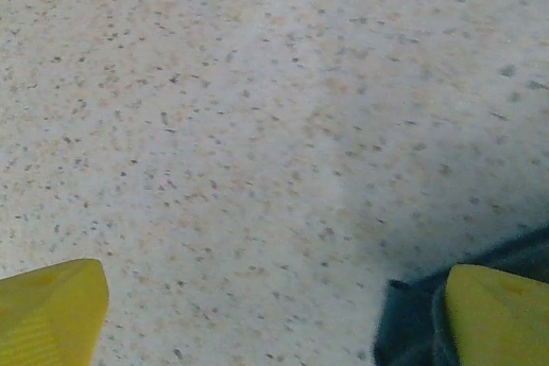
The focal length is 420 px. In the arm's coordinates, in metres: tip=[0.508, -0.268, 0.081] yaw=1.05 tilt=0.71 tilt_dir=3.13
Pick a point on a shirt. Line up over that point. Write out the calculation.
Shirt: at (409, 339)
Going straight down, the gripper lands at: (343, 247)
Gap right in the image ≈ 0.024 m
Gap up in the image ≈ -0.024 m
Image right, in the arm's axes = (cos(yaw), sin(yaw)) = (cos(1.05), sin(1.05)) = (0.498, 0.867)
Image up, in the arm's axes = (-sin(yaw), cos(yaw)) = (-0.867, 0.498)
Move = gap right * image right + gap up * image up = 0.024 * (0.498, 0.867) + (-0.024) * (-0.867, 0.498) = (0.033, 0.009) m
Target = tip + move = (0.508, -0.268) + (0.033, 0.009) = (0.541, -0.259) m
Length of the move = sqrt(0.033^2 + 0.009^2) = 0.034 m
Lined up before moving (within 0.02 m)? 0.034 >= 0.02, so no
